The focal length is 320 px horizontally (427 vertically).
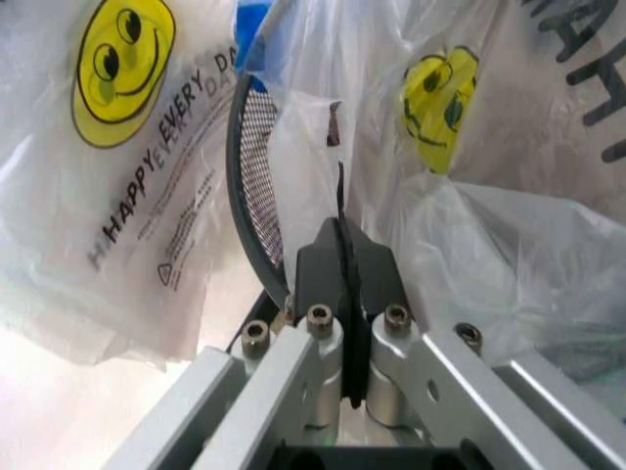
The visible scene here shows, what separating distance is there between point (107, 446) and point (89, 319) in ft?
0.80

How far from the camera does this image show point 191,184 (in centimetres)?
33.3

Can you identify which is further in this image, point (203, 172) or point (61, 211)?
point (203, 172)

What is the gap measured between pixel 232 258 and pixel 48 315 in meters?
0.24

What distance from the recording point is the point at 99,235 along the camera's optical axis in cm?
25.5

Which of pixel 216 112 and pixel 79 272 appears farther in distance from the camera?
pixel 216 112

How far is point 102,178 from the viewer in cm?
25.4

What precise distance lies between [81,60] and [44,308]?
139 millimetres

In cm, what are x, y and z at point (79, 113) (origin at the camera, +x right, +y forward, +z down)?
(-17.3, 23.6, -6.9)

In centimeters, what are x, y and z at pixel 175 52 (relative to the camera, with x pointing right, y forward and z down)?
(-12.8, 29.9, -13.0)

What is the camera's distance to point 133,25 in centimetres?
27.2

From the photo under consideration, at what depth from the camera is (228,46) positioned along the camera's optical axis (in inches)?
11.58

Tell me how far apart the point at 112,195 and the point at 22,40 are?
0.09 meters

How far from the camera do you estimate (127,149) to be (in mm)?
270

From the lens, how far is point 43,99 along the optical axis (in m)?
0.22

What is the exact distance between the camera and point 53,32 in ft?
0.72

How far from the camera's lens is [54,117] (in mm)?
223

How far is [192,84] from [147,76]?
0.04 m

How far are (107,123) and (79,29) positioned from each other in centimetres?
5.2

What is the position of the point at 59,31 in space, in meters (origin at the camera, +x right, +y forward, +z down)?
(-0.179, 0.224, -0.108)
